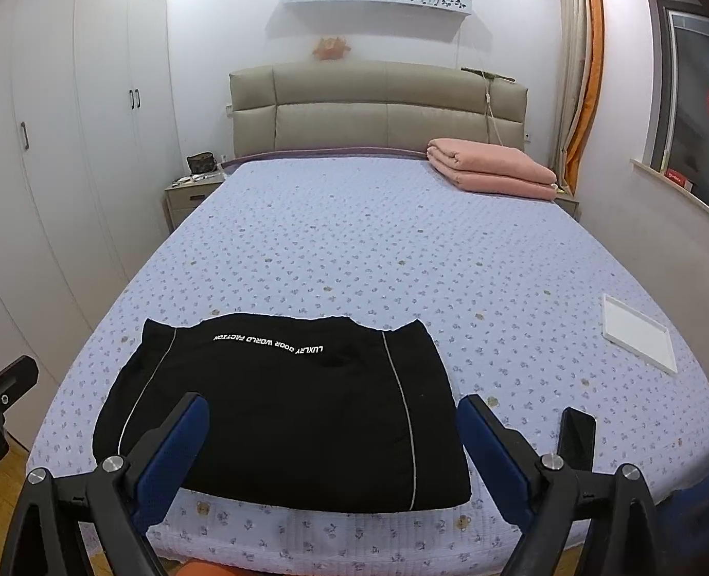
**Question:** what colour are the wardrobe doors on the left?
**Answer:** the wardrobe doors are white.

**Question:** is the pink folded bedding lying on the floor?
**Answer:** no, it's on the bed

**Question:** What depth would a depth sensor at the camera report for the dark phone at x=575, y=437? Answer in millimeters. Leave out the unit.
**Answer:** 382

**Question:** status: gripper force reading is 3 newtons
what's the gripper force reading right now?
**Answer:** 3 newtons

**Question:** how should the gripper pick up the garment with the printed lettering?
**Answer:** grasp it gently by its edges and lift slowly so the fabric doesn't bunch up.

